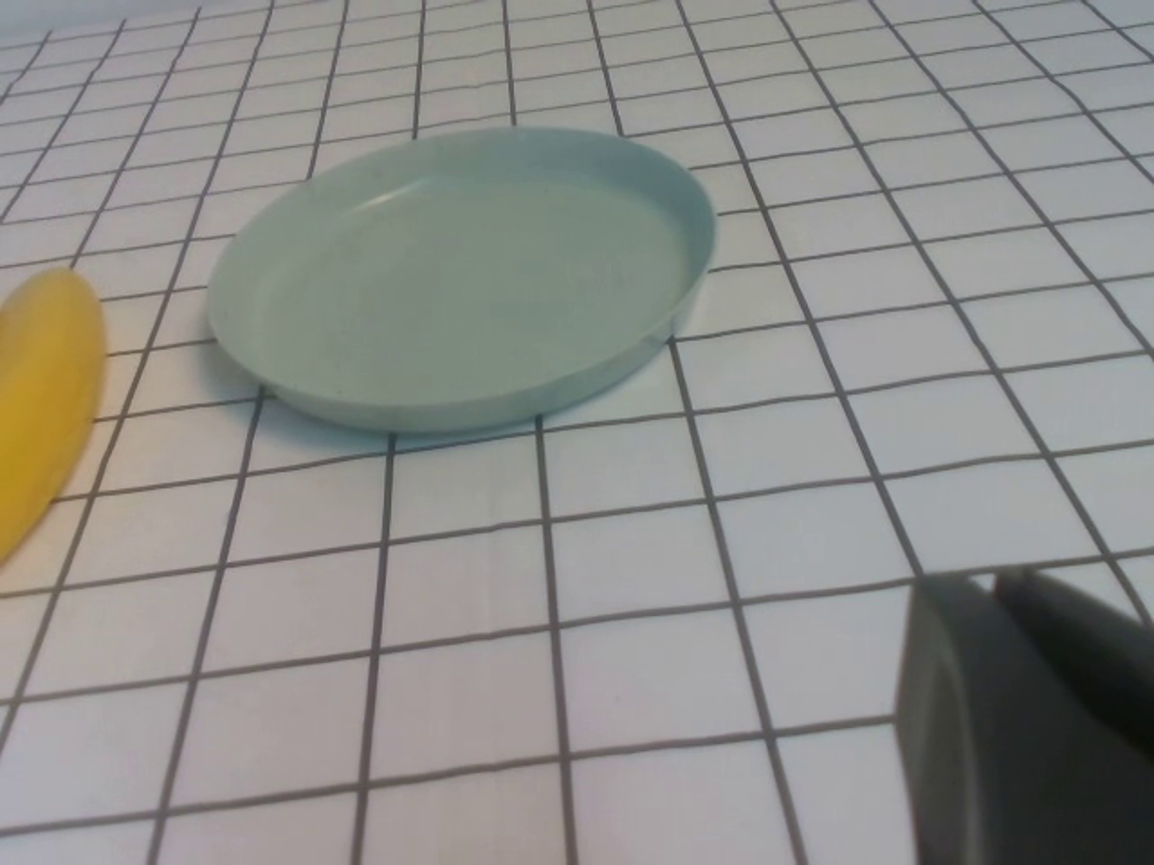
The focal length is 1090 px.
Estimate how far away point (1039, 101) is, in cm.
48.1
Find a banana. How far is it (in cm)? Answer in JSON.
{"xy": [49, 319], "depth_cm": 37.7}
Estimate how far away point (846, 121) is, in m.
0.489
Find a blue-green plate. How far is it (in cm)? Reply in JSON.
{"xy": [466, 280], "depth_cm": 41.8}
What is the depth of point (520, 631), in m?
0.295
